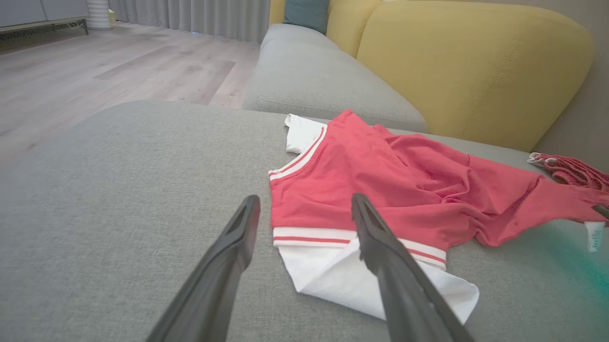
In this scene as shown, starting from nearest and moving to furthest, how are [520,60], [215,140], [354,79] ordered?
1. [215,140]
2. [520,60]
3. [354,79]

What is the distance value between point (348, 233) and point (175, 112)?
0.350m

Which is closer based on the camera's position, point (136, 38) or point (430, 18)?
point (430, 18)

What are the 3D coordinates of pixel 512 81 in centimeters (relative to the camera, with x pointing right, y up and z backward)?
(53.1, 25.6, -56.4)

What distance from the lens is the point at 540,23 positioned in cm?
50.6

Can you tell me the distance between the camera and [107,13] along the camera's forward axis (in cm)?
236.6

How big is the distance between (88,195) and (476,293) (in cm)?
35.1

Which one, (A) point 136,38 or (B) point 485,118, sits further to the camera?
(A) point 136,38

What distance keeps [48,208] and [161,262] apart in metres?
0.128

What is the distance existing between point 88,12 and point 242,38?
1707 mm

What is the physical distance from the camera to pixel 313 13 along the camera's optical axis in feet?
7.616

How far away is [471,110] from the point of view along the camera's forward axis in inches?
24.86

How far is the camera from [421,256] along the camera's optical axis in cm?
20.5

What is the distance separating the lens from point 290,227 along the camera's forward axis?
0.210 meters

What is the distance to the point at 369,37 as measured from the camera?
1321 millimetres

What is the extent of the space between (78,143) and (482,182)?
0.486 meters

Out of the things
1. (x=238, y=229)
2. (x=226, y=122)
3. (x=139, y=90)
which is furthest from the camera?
(x=139, y=90)

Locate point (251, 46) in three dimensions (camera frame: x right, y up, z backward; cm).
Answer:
(-68.1, 175.6, -295.9)

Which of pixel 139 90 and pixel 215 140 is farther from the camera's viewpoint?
pixel 139 90

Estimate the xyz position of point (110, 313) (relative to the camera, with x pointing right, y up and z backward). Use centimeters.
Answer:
(-12.9, -8.8, -14.8)

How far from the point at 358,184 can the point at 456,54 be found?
2.295ft

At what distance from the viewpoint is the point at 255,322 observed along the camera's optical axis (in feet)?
0.527

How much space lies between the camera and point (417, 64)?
0.859 metres
